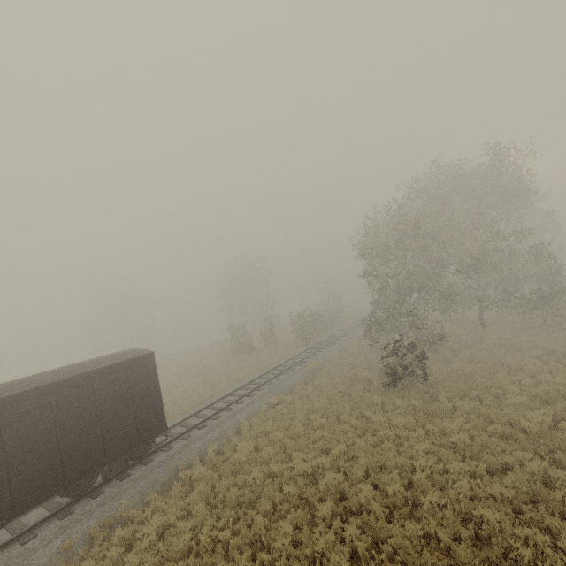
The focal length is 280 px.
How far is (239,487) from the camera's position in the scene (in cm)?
1069

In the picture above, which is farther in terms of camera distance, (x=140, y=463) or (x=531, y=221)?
(x=531, y=221)

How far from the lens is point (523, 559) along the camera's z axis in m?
6.12

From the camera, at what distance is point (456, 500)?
8320 mm

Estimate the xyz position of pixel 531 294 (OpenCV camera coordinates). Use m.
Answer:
(18.70, 0.90, 21.33)

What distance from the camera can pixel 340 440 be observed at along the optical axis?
12.1 meters

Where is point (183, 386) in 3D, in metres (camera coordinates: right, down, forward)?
(-9.14, 9.55, 26.00)

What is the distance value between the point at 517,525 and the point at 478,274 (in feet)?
60.6

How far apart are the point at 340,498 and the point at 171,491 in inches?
252

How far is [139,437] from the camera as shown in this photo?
12008 mm

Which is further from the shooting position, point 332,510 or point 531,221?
point 531,221

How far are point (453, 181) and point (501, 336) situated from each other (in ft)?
42.7

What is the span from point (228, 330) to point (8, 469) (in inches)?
1124

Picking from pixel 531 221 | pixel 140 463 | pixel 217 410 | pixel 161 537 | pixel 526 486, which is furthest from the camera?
pixel 531 221

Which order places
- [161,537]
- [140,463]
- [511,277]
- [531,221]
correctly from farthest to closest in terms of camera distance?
[531,221] > [511,277] > [140,463] > [161,537]

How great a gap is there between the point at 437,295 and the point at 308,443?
614 inches

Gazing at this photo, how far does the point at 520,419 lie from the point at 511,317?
67.7ft

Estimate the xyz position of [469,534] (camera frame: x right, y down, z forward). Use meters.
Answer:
(4.59, 6.21, 6.98)

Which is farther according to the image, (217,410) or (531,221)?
(531,221)

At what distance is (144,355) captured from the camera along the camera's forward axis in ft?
42.1

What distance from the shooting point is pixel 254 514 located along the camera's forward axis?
29.4 ft

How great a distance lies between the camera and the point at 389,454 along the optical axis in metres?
10.6
